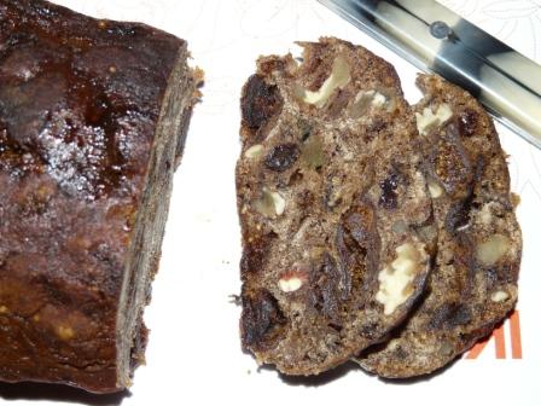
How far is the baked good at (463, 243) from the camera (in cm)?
46.5
